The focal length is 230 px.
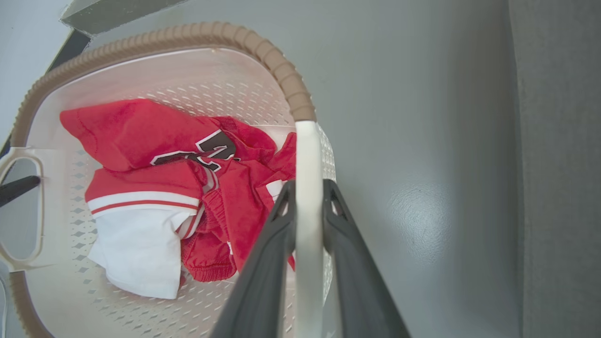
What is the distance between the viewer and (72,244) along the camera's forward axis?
228mm

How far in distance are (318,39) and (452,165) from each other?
0.644 feet

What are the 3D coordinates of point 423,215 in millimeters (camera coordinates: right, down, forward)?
(115, 44, 214)

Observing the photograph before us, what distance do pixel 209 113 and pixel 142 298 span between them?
206 millimetres

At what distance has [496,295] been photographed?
0.189m

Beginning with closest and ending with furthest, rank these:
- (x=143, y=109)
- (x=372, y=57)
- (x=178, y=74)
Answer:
(x=178, y=74) < (x=143, y=109) < (x=372, y=57)

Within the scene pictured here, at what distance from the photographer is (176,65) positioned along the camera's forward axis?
6.00 inches

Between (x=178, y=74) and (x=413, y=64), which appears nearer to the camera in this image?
(x=178, y=74)

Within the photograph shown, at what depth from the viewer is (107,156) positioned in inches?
8.10

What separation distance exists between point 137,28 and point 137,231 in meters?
0.364

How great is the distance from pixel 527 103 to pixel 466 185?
86mm

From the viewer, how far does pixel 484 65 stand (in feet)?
0.669

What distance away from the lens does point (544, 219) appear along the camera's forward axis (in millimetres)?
178

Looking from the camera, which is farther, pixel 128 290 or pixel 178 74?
pixel 128 290

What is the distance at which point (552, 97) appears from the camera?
0.181 m

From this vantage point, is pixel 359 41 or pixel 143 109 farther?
pixel 359 41

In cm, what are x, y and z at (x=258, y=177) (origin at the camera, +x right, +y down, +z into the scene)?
(-4.1, 1.0, 22.9)

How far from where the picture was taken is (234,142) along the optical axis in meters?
0.250

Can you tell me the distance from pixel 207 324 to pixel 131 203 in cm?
13.3

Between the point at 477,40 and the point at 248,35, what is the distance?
220 mm

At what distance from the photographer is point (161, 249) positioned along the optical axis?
22.9 cm

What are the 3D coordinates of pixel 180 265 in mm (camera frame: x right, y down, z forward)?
(-131, 107, 247)

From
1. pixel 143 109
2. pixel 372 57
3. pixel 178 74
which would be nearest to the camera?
pixel 178 74
